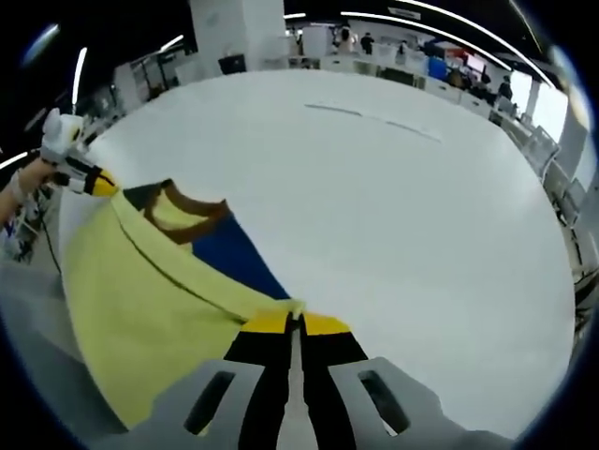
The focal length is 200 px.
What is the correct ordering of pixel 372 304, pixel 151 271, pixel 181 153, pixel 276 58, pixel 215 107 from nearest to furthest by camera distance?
1. pixel 372 304
2. pixel 151 271
3. pixel 181 153
4. pixel 215 107
5. pixel 276 58

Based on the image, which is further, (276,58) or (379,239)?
(276,58)

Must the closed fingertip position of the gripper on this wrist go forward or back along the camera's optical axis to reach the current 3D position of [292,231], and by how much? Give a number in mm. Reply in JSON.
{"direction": "forward", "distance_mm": 44}

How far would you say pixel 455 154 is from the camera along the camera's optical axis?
25.1 centimetres

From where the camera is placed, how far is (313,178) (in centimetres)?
21.4

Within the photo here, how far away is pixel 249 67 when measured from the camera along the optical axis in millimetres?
1953

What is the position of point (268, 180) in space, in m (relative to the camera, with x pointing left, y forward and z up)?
(0.031, 0.218, 0.050)

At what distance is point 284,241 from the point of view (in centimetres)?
16.5

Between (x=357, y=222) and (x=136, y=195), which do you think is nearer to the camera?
(x=357, y=222)

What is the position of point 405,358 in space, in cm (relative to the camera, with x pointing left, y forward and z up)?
(-7.5, 9.7, -9.1)

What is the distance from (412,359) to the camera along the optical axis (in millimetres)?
96

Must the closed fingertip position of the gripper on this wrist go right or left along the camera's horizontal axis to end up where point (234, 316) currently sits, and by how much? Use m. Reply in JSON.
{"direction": "left", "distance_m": 0.054}

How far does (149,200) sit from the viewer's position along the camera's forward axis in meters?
0.216

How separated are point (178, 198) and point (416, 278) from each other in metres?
0.262

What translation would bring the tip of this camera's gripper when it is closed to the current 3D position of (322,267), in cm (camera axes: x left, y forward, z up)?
(-0.9, 2.0, 2.3)

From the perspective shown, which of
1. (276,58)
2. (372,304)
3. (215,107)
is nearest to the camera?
(372,304)

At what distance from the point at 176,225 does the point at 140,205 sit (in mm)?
94

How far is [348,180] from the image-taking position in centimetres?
21.0

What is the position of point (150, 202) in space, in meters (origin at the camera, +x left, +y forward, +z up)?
(0.195, 0.213, 0.031)

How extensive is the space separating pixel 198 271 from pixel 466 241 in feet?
0.839

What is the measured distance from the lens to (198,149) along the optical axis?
28.9 centimetres

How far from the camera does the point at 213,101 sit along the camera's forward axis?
19.99 inches

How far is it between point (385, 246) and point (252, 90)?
0.638m

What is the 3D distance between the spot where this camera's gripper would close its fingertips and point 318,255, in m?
0.042

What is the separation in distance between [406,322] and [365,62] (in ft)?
7.759

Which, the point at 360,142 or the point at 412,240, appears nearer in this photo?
the point at 412,240

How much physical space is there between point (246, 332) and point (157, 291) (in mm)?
112
